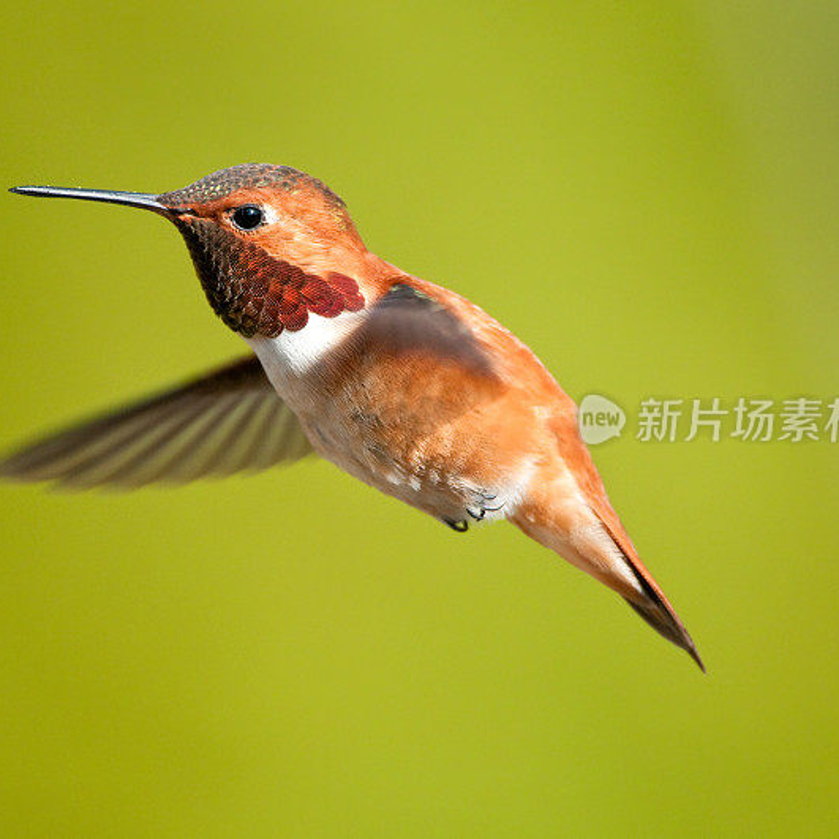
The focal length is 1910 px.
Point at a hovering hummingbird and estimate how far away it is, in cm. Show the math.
Pixel: (354, 386)
Endpoints: (13, 190), (702, 664)
Size in the image = sqrt((702 - 13)^2 + (664 - 190)^2) = 836 px
Real size: about 8.0 cm
Distance from the camera = focal length * real size / size in the image = 1910 * 8.0 / 836 = 18.3 cm
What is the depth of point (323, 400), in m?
0.184
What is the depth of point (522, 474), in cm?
19.2
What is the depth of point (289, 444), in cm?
23.0
